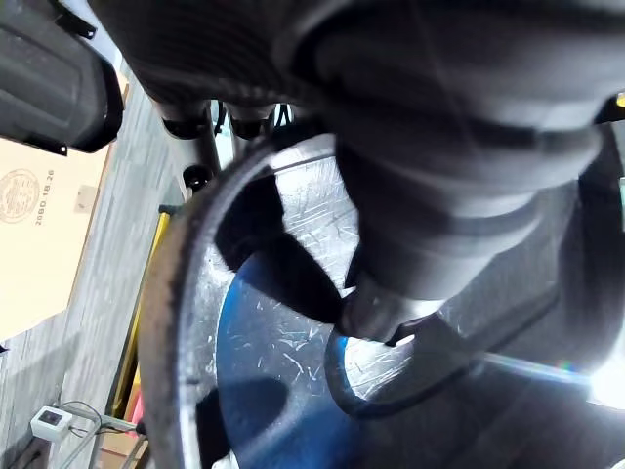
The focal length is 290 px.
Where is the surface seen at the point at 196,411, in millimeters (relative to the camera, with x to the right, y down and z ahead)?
(-34, 46, 81)

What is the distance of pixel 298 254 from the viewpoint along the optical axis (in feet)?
0.350

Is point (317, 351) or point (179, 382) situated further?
point (317, 351)

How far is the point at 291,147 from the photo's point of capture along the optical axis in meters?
0.089

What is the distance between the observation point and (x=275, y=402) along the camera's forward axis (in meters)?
0.109

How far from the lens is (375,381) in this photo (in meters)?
0.135

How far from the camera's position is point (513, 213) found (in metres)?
0.063

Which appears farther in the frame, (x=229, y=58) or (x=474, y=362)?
(x=474, y=362)

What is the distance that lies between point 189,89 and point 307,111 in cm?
3.5

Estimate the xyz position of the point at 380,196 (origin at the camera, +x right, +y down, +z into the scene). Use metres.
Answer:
(0.013, -0.011, 0.065)

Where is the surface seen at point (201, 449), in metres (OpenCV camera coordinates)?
(-0.033, 0.058, 0.084)

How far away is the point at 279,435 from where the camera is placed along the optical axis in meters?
0.108

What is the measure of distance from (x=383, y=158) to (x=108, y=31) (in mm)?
78

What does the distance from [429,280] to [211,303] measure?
6.4 cm

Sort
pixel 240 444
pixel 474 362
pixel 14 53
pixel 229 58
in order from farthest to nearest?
pixel 14 53 → pixel 474 362 → pixel 240 444 → pixel 229 58

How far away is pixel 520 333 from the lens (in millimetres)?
183

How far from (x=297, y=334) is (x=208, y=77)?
88 millimetres

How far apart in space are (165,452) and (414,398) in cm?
11.2

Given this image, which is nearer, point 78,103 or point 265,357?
point 265,357

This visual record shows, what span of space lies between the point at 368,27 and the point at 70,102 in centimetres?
44.6

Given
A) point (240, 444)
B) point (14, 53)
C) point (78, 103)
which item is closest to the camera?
point (240, 444)

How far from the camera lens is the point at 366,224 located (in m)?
0.073

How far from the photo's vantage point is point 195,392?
3.17 inches
